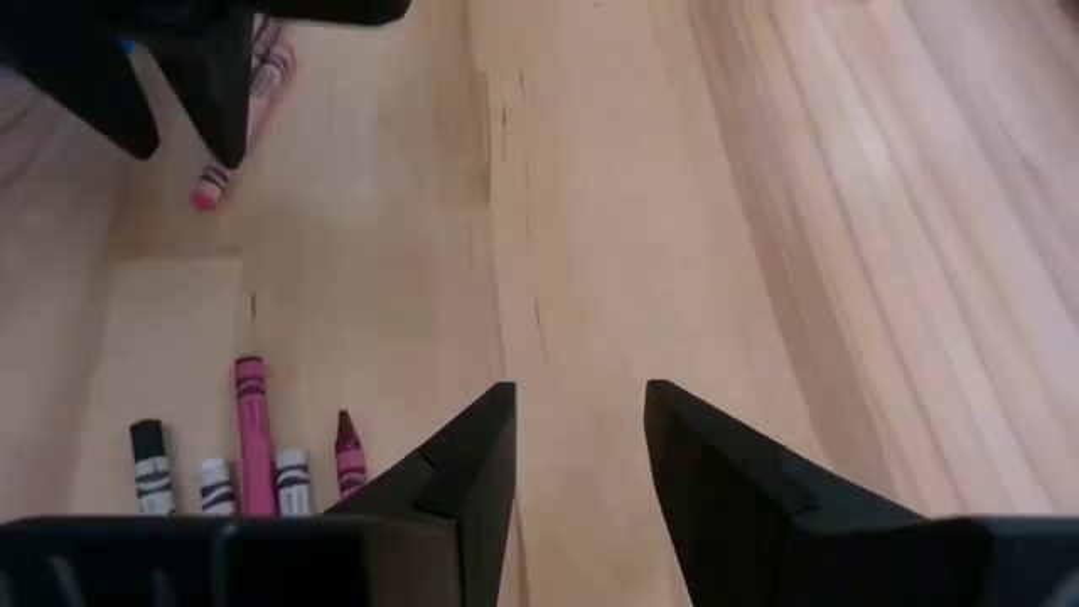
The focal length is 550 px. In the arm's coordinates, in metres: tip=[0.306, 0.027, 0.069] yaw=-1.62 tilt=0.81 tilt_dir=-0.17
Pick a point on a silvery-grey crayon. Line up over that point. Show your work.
Silvery-grey crayon: at (155, 496)
Going straight down, the gripper lands at: (535, 465)
Error right in the picture ≈ -0.111 m
Error up in the picture ≈ -0.013 m
Picture right, in the arm's axes = (cos(yaw), sin(yaw)) = (cos(-1.62), sin(-1.62)) = (-0.049, -0.999)
Picture up, in the arm's axes = (-sin(yaw), cos(yaw)) = (0.999, -0.049)
Move = error right × picture right + error up × picture up = -0.111 × (-0.049, -0.999) + (-0.013) × (0.999, -0.049) = (-0.008, 0.112) m
Target = tip + move = (0.306, 0.027) + (-0.008, 0.112) = (0.298, 0.139) m
Length of the move = √((-0.008)² + 0.112²) = 0.112 m
Lined up already (within 0.02 m)? 0.112 ≥ 0.02, so no
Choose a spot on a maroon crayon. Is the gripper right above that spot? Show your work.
Maroon crayon: at (349, 452)
Going straight down, the gripper lands at: (535, 465)
Error right in the picture ≈ -0.058 m
Error up in the picture ≈ 0.001 m
Picture right, in the arm's axes = (cos(yaw), sin(yaw)) = (cos(-1.62), sin(-1.62)) = (-0.049, -0.999)
Picture up, in the arm's axes = (-sin(yaw), cos(yaw)) = (0.999, -0.049)
Move = error right × picture right + error up × picture up = -0.058 × (-0.049, -0.999) + 0.001 × (0.999, -0.049) = (0.004, 0.058) m
Target = tip + move = (0.306, 0.027) + (0.004, 0.058) = (0.310, 0.085) m
Length of the move = √(0.004² + 0.058²) = 0.058 m
Lined up (within 0.02 m)? 0.058 ≥ 0.02, so no
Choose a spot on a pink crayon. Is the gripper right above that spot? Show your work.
Pink crayon: at (257, 444)
Going straight down, the gripper lands at: (535, 465)
Error right in the picture ≈ -0.086 m
Error up in the picture ≈ 0.002 m
Picture right, in the arm's axes = (cos(yaw), sin(yaw)) = (cos(-1.62), sin(-1.62)) = (-0.049, -0.999)
Picture up, in the arm's axes = (-sin(yaw), cos(yaw)) = (0.999, -0.049)
Move = error right × picture right + error up × picture up = -0.086 × (-0.049, -0.999) + 0.002 × (0.999, -0.049) = (0.006, 0.086) m
Target = tip + move = (0.306, 0.027) + (0.006, 0.086) = (0.312, 0.113) m
Length of the move = √(0.006² + 0.086²) = 0.086 m
Lined up (within 0.02 m)? 0.086 ≥ 0.02, so no
